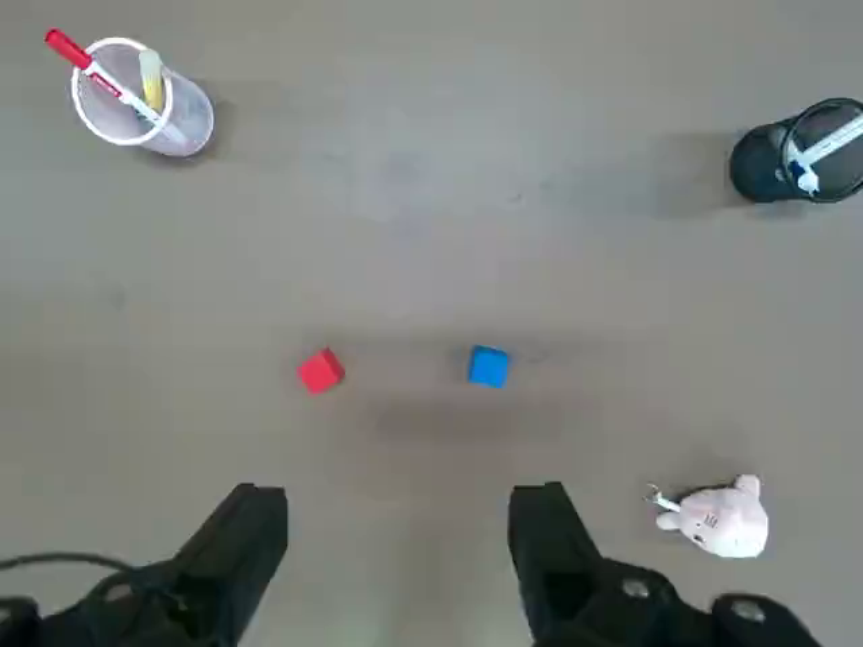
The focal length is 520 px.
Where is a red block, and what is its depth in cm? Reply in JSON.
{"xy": [321, 371], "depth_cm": 56.4}
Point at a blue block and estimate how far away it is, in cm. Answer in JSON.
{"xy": [490, 363], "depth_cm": 56.6}
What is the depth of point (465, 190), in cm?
56.6
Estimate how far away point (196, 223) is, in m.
0.575
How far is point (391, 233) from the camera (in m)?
0.574
